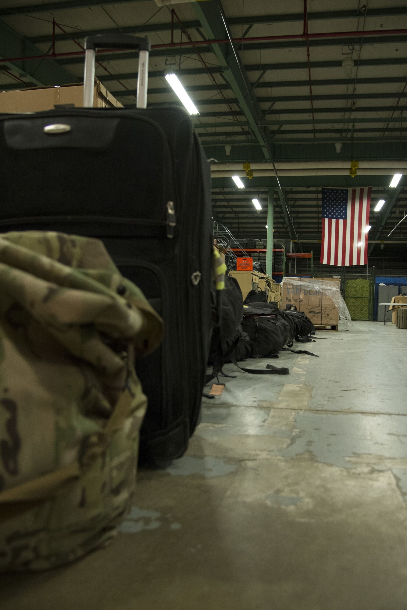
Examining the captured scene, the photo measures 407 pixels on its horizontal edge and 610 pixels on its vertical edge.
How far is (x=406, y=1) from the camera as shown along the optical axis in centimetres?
525

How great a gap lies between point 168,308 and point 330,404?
43.8 inches

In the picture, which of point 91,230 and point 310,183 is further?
point 310,183

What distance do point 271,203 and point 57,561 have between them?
11.8m

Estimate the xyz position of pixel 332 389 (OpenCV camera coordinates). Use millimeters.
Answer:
(663, 434, 2219)

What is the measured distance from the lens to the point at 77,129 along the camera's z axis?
979mm

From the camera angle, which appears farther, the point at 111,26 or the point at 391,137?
the point at 391,137

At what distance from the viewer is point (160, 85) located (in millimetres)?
7652

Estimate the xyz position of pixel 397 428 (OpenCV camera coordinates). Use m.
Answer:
(0.67, 0.43, 1.48)

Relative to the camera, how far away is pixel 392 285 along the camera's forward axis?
55.9ft

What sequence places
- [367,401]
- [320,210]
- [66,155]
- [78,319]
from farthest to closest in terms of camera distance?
1. [320,210]
2. [367,401]
3. [66,155]
4. [78,319]

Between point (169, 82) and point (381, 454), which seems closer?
point (381, 454)

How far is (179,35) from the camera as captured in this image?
6.15 meters

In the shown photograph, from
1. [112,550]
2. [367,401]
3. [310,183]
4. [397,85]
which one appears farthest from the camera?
[310,183]

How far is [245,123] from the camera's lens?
28.2 feet

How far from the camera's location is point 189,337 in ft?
3.54

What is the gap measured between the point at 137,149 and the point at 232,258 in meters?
6.78

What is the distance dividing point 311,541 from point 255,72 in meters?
7.70

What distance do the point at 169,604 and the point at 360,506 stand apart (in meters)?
0.48

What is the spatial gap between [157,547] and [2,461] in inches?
12.6

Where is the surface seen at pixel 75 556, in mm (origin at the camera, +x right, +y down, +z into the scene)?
(-197, 387, 664)

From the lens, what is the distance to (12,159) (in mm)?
997

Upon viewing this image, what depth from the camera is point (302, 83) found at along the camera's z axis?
736cm
